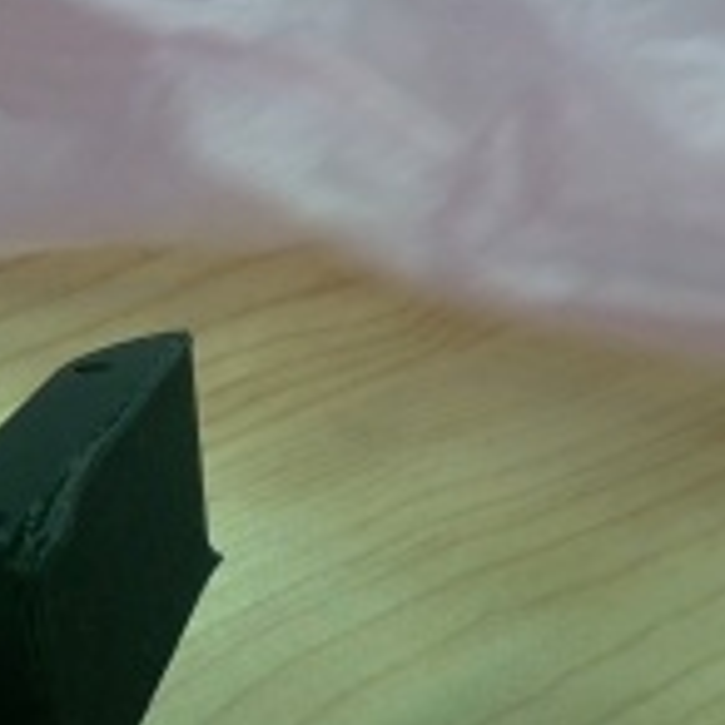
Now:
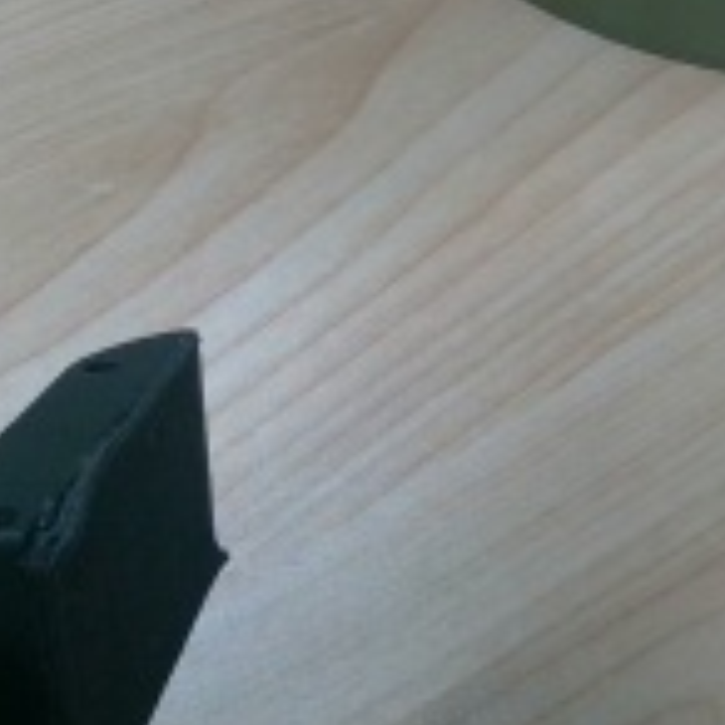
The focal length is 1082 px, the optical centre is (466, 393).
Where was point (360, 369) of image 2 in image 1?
[643, 162]
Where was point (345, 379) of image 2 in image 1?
[630, 168]
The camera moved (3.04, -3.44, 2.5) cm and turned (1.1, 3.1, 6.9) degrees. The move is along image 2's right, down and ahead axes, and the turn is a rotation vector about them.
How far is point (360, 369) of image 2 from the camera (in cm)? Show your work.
In image 1: (643, 162)
Lens distortion: small
With the camera's turn undone = (643, 162) rotated by (-1.1, -3.1, -6.9) degrees = (556, 169)
Parallax in y = 169 - 369 = -200 px
Pixels from centre = 169 - 393 = -224 px
Depth = (focal length * move down - pixels from centre * move ahead) / parallax = (1082 * (-3.44) - (-224) * 2.5) / (-200) = (-3722.08 - (-560)) / (-200) = -3162.08 / (-200) = 15.8 cm
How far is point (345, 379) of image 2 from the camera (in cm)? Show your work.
In image 1: (630, 168)
Lens distortion: small
With the camera's turn undone = (630, 168) rotated by (-1.1, -3.1, -6.9) degrees = (544, 176)
Parallax in y = 176 - 379 = -203 px
Pixels from centre = 176 - 393 = -217 px
Depth = (focal length * move down - pixels from centre * move ahead) / parallax = (1082 * (-3.44) - (-217) * 2.5) / (-203) = (-3722.08 - (-542.5)) / (-203) = -3179.58 / (-203) = 15.7 cm
